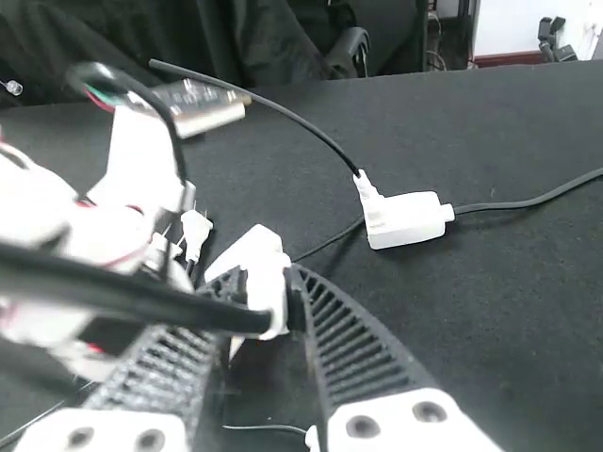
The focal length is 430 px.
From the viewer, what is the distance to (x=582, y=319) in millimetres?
223

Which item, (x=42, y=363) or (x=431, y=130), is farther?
(x=431, y=130)

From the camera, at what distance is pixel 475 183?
30.4 centimetres

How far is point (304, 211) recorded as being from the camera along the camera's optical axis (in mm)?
321

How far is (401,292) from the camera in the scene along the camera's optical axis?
0.257m

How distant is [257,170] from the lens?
14.40 inches

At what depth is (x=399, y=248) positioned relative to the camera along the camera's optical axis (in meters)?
0.279

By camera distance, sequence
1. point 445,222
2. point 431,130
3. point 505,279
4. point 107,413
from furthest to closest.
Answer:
point 431,130 > point 445,222 > point 505,279 > point 107,413

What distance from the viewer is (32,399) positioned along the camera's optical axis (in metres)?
0.259

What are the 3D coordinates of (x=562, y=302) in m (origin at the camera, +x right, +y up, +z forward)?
(0.143, -0.045, 0.232)

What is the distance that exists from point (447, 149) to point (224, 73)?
261 millimetres

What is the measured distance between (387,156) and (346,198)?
0.177 ft

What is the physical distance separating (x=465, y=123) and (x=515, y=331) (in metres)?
0.186

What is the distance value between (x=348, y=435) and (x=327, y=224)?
0.771ft

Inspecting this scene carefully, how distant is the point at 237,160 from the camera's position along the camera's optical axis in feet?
1.254

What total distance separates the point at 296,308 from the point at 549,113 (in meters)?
0.314

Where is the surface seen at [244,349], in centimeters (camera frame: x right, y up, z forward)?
(-3.0, -7.7, 25.2)

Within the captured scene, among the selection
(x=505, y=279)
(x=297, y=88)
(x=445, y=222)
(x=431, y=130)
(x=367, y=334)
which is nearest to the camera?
(x=367, y=334)

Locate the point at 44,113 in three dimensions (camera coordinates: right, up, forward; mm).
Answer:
(-313, 132, 535)

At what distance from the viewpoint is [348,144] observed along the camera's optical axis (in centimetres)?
36.4

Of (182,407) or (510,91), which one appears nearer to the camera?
(182,407)

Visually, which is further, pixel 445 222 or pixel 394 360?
pixel 445 222

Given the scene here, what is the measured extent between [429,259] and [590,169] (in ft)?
0.432
